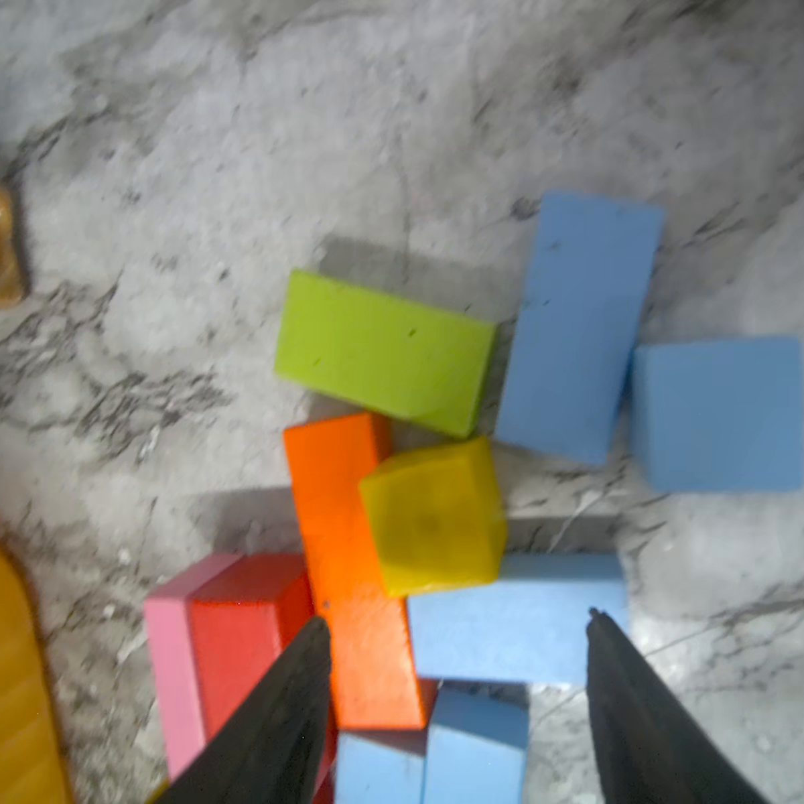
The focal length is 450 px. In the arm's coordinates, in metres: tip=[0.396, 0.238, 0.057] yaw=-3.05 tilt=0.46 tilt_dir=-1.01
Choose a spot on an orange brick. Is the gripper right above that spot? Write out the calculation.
Orange brick: at (350, 571)
Going straight down, the gripper lands at: (485, 581)
Gap right in the picture ≈ -0.040 m
Gap up in the picture ≈ -0.002 m
Picture right, in the arm's axes = (cos(yaw), sin(yaw)) = (cos(-3.05), sin(-3.05)) = (-0.996, -0.091)
Picture up, in the arm's axes = (-sin(yaw), cos(yaw)) = (0.091, -0.996)
Move = gap right * picture right + gap up * picture up = -0.040 * (-0.996, -0.091) + (-0.002) * (0.091, -0.996) = (0.040, 0.006) m
Target = tip + move = (0.396, 0.238) + (0.040, 0.006) = (0.436, 0.244) m
Length of the move = sqrt(0.040^2 + 0.006^2) = 0.040 m
Lined up (within 0.02 m)? 0.040 >= 0.02, so no
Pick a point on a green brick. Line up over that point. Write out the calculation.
Green brick: at (384, 353)
Going straight down, the gripper lands at: (485, 581)
Gap right in the picture ≈ -0.029 m
Gap up in the picture ≈ 0.058 m
Picture right, in the arm's axes = (cos(yaw), sin(yaw)) = (cos(-3.05), sin(-3.05)) = (-0.996, -0.091)
Picture up, in the arm's axes = (-sin(yaw), cos(yaw)) = (0.091, -0.996)
Move = gap right * picture right + gap up * picture up = -0.029 * (-0.996, -0.091) + 0.058 * (0.091, -0.996) = (0.034, -0.055) m
Target = tip + move = (0.396, 0.238) + (0.034, -0.055) = (0.430, 0.183) m
Length of the move = sqrt(0.034^2 + (-0.055)^2) = 0.065 m
Already lined up (within 0.02 m)? 0.065 >= 0.02, so no
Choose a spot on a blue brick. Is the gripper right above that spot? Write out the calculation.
Blue brick: at (514, 628)
Going straight down, the gripper lands at: (485, 581)
Gap right in the picture ≈ 0.009 m
Gap up in the picture ≈ -0.012 m
Picture right, in the arm's axes = (cos(yaw), sin(yaw)) = (cos(-3.05), sin(-3.05)) = (-0.996, -0.091)
Picture up, in the arm's axes = (-sin(yaw), cos(yaw)) = (0.091, -0.996)
Move = gap right * picture right + gap up * picture up = 0.009 * (-0.996, -0.091) + (-0.012) * (0.091, -0.996) = (-0.010, 0.011) m
Target = tip + move = (0.396, 0.238) + (-0.010, 0.011) = (0.386, 0.249) m
Length of the move = sqrt((-0.010)^2 + 0.011^2) = 0.015 m
Lined up (within 0.02 m)? 0.015 < 0.02, so yes
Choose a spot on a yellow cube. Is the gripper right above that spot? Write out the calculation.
Yellow cube: at (434, 514)
Going straight down, the gripper lands at: (485, 581)
Gap right in the picture ≈ -0.010 m
Gap up in the picture ≈ 0.021 m
Picture right, in the arm's axes = (cos(yaw), sin(yaw)) = (cos(-3.05), sin(-3.05)) = (-0.996, -0.091)
Picture up, in the arm's axes = (-sin(yaw), cos(yaw)) = (0.091, -0.996)
Move = gap right * picture right + gap up * picture up = -0.010 * (-0.996, -0.091) + 0.021 * (0.091, -0.996) = (0.012, -0.020) m
Target = tip + move = (0.396, 0.238) + (0.012, -0.020) = (0.408, 0.218) m
Length of the move = sqrt(0.012^2 + (-0.020)^2) = 0.023 m
Lined up (within 0.02 m)? 0.023 >= 0.02, so no
